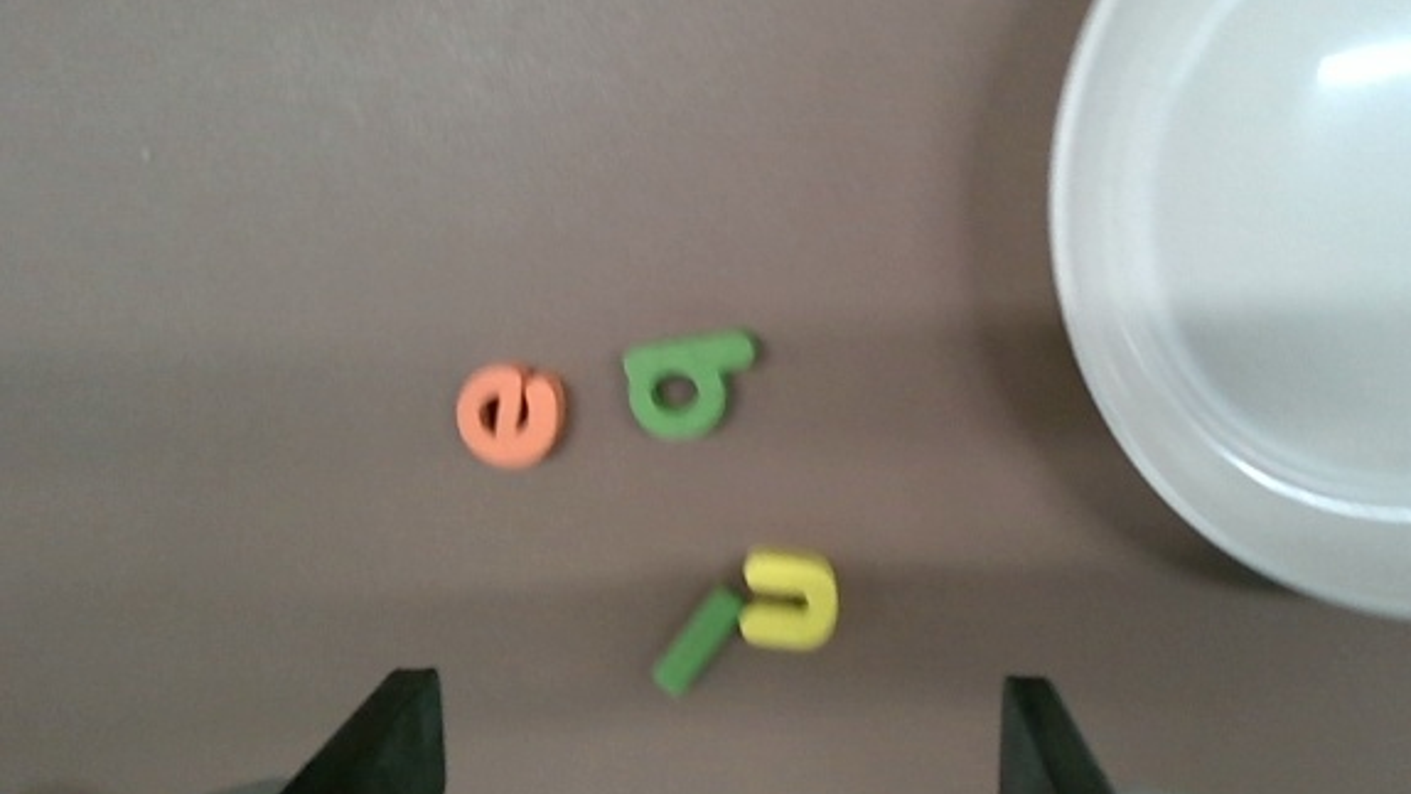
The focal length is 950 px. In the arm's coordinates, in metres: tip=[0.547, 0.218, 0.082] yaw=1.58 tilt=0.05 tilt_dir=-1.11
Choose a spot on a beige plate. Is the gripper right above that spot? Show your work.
Beige plate: at (1331, 227)
Where the gripper would land: (762, 536)
Gap right in the picture ≈ 0.139 m
Gap up in the picture ≈ 0.080 m
Picture right, in the arm's axes = (cos(yaw), sin(yaw)) = (cos(1.58), sin(1.58)) = (-0.009, 1.000)
Picture up, in the arm's axes = (-sin(yaw), cos(yaw)) = (-1.000, -0.009)
Move = gap right × picture right + gap up × picture up = 0.139 × (-0.009, 1.000) + 0.080 × (-1.000, -0.009) = (-0.081, 0.138) m
Target = tip + move = (0.547, 0.218) + (-0.081, 0.138) = (0.466, 0.356) m
Distance to move = √((-0.081)² + 0.138²) = 0.160 m
Lined up (within 0.02 m)? 0.160 ≥ 0.02, so no
